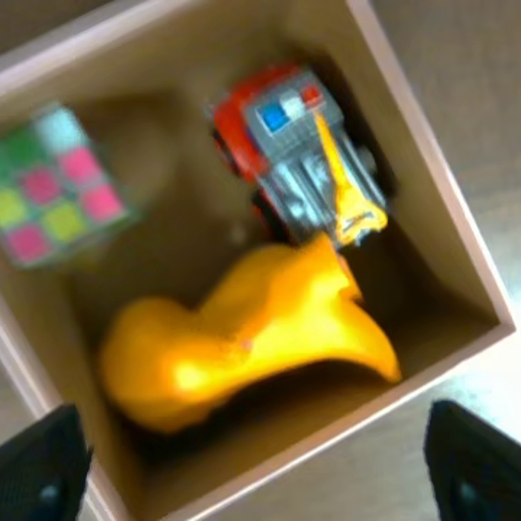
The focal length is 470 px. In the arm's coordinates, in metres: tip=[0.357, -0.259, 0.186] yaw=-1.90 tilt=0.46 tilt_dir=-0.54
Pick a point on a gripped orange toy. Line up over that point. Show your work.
Gripped orange toy: pixel (281, 319)
Spot straight below the gripper: (234, 336)
Offset right in the image ≈ 0.020 m
Offset up in the image ≈ 0.008 m
Image right, in the arm's axes = (cos(yaw), sin(yaw)) = (cos(-1.90), sin(-1.90)) = (-0.323, -0.946)
Image up, in the arm's axes = (-sin(yaw), cos(yaw)) = (0.946, -0.323)
Move = offset right × image right + offset up × image up = 0.020 × (-0.323, -0.946) + 0.008 × (0.946, -0.323) = (0.001, -0.022) m
New position = tip + move = (0.357, -0.259) + (0.001, -0.022) = (0.358, -0.281) m
Length of the move = √(0.001² + (-0.022)²) = 0.022 m
Lined up before the move (within 0.02 m)? 0.022 ≥ 0.02, so no
